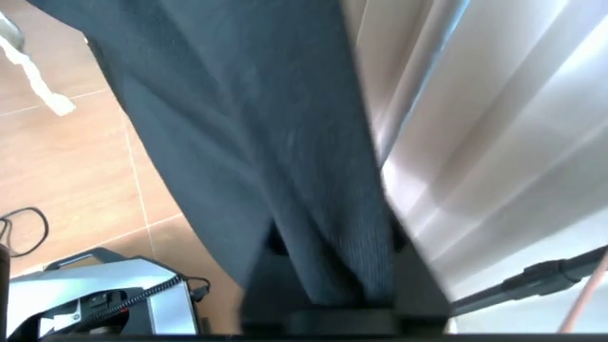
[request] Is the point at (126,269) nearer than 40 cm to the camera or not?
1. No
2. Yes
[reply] 1
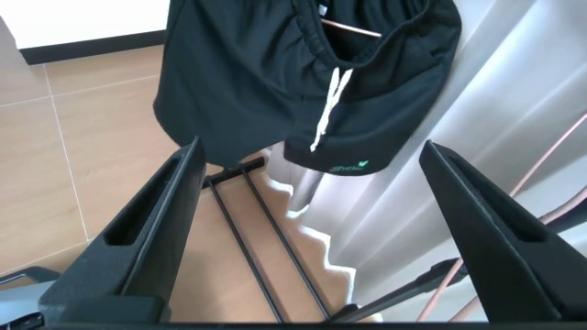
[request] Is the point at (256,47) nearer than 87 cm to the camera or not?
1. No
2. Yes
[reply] 2
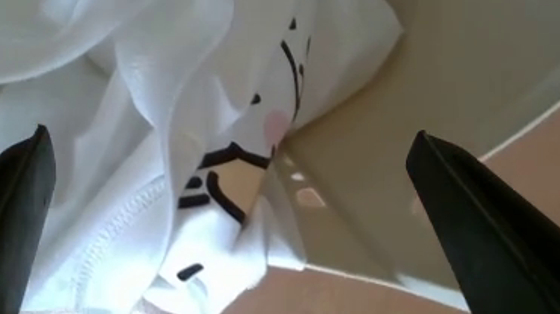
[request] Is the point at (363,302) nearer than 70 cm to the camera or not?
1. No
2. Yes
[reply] 2
